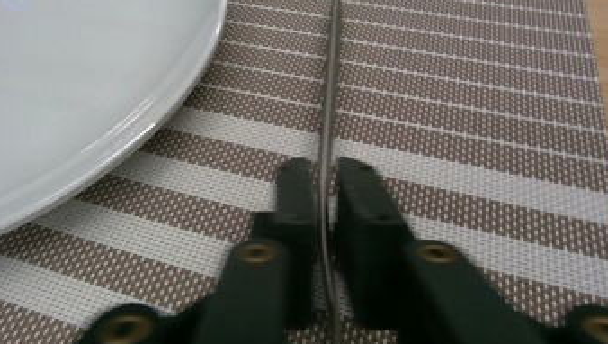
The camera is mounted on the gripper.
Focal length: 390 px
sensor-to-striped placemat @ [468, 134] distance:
13.5 cm
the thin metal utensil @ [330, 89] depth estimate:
14.3 cm
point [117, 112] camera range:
13.5 cm
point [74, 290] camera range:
10.8 cm
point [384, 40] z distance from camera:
16.0 cm
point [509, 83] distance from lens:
14.7 cm
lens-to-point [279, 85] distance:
14.8 cm
